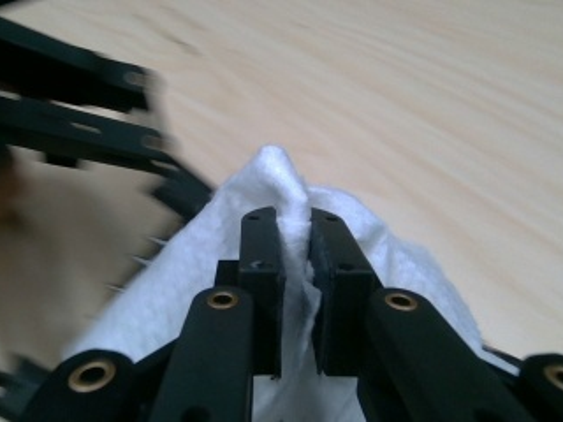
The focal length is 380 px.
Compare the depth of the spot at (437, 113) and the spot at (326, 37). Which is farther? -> the spot at (326, 37)
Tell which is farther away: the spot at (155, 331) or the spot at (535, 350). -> the spot at (535, 350)
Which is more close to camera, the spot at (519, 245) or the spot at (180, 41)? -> the spot at (519, 245)
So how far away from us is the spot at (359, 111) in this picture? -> about 9.0 inches
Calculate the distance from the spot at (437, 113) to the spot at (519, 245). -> about 3.6 inches
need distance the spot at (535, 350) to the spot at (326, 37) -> about 9.1 inches
